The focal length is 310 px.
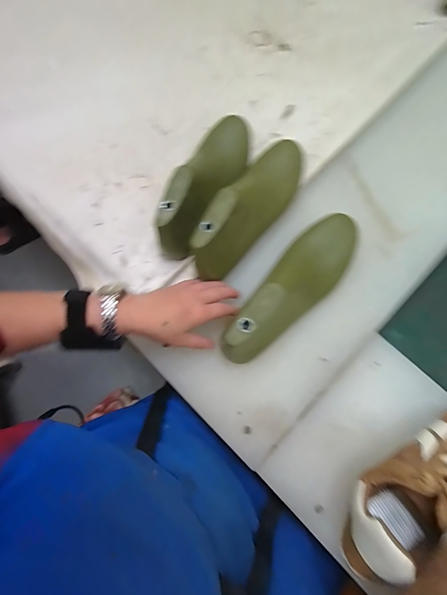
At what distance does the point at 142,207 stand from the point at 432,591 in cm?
56.3

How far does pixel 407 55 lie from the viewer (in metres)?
0.59

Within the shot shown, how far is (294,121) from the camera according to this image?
0.55 metres

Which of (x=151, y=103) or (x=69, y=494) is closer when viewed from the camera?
(x=69, y=494)

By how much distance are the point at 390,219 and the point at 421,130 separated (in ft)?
0.62

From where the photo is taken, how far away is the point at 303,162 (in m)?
0.50

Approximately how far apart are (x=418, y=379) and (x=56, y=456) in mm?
413

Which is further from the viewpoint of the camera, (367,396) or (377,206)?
(377,206)

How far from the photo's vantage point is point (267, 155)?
48.5 cm

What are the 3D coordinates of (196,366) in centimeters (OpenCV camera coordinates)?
(-3.6, 9.3, 41.2)

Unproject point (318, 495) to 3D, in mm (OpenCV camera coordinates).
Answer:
(114, 237, 369)

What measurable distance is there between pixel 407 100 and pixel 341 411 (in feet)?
1.79

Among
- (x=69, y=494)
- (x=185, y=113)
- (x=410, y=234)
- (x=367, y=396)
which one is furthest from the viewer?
(x=185, y=113)

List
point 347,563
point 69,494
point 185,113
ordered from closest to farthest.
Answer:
point 69,494, point 347,563, point 185,113

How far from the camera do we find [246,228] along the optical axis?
41.4 cm

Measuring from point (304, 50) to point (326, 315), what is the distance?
1.799ft

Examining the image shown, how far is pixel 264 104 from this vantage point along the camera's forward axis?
1.842 ft

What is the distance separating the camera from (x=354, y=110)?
0.54m

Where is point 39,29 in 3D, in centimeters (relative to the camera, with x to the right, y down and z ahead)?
(-36.9, -54.0, 62.0)

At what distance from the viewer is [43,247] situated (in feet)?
4.50

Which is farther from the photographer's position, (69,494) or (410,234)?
(410,234)

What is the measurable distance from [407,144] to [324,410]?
0.46 m

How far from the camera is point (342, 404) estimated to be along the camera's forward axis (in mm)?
399
